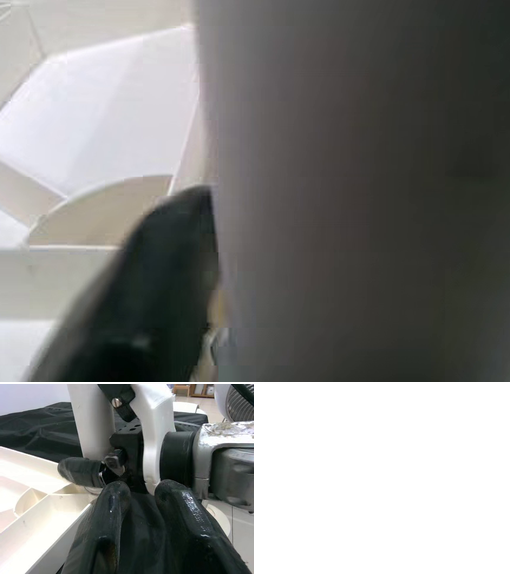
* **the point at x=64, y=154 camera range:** 7.8 inches
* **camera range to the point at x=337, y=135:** 1.9 inches
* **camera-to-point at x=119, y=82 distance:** 9.9 inches
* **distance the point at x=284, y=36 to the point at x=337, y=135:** 0.4 inches
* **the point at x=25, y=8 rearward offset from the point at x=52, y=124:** 2.4 inches
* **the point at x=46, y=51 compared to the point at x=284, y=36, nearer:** the point at x=284, y=36
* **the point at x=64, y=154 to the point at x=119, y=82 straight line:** 2.6 inches
